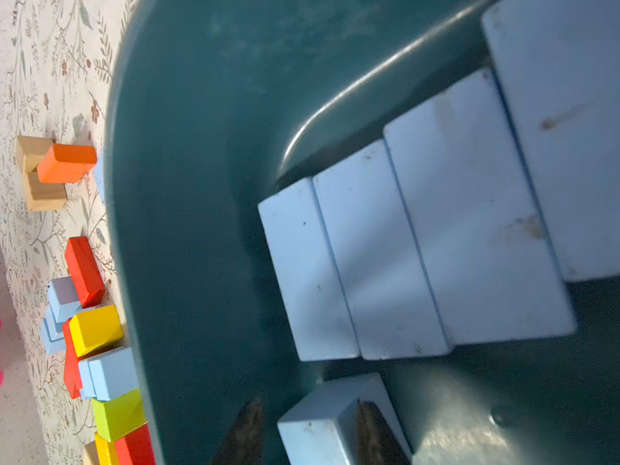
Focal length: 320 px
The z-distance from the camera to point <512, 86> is 0.07 m.
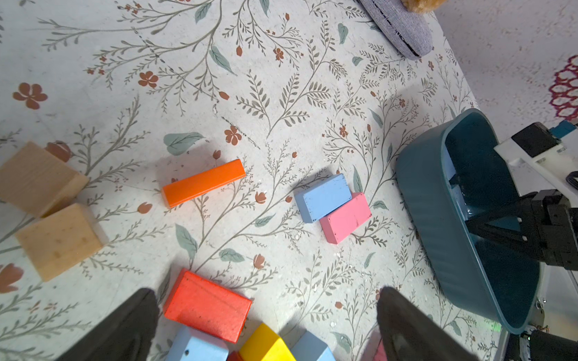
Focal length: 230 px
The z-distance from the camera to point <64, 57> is 0.16 m.
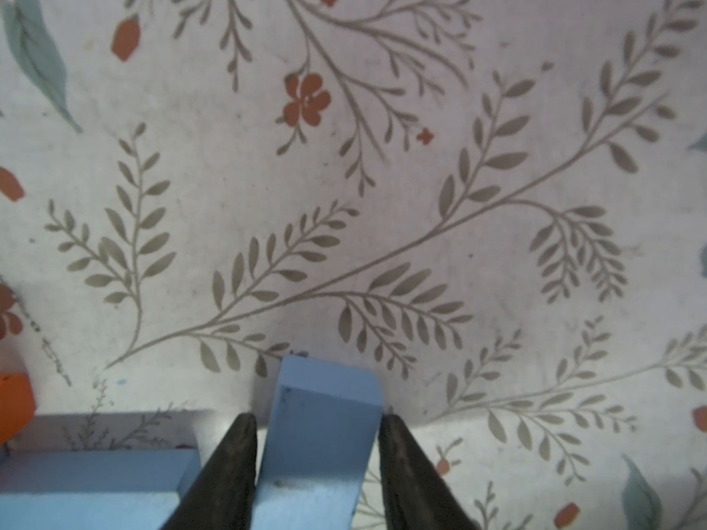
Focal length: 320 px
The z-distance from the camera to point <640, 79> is 0.09 m.
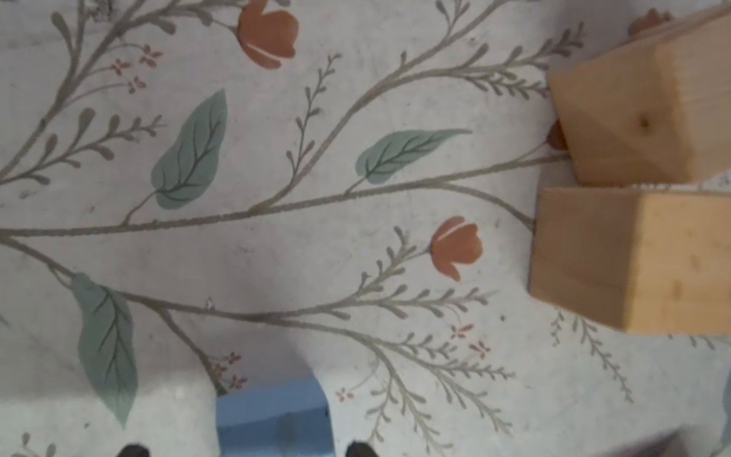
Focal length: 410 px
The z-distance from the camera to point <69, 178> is 0.10 m.
